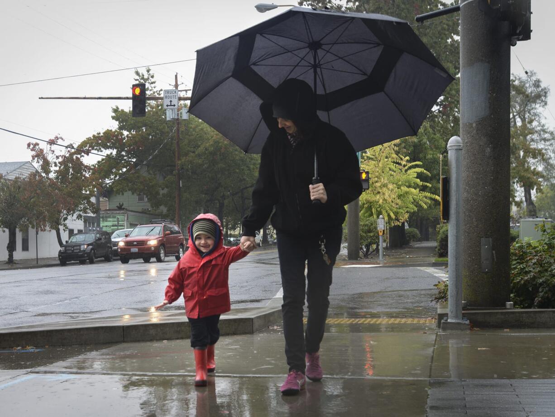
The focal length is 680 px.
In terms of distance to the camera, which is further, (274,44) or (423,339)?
(423,339)

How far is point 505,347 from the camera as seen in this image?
565 centimetres

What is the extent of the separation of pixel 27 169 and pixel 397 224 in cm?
2608

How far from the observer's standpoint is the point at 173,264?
2545cm

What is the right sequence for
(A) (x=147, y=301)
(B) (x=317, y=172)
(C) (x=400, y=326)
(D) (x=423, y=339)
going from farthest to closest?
(A) (x=147, y=301), (C) (x=400, y=326), (D) (x=423, y=339), (B) (x=317, y=172)

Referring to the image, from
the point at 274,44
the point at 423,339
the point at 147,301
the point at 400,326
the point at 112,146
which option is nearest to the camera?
the point at 274,44

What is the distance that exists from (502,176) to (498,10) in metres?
1.65

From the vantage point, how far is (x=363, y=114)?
5.77 meters

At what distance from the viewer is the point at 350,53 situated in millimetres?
5309

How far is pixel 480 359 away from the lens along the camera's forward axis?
5145 mm

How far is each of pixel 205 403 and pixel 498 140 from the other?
14.1 ft

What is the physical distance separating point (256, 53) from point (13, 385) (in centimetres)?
296

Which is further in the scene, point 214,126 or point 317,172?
point 214,126

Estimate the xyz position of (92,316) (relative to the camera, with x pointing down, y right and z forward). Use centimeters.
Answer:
(152, -261, 963)

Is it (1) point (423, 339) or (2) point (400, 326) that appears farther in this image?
(2) point (400, 326)

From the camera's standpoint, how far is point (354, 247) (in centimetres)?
2534

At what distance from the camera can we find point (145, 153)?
57812mm

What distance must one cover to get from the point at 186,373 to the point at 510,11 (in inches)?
179

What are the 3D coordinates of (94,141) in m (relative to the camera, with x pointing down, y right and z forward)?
(-5.43, -14.85, 55.41)

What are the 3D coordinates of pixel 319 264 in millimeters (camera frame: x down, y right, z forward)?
(363, 270, 4414)

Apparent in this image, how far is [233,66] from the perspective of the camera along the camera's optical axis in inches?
212

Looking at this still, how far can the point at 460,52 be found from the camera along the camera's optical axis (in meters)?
7.07

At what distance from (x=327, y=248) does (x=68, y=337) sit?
3421 mm
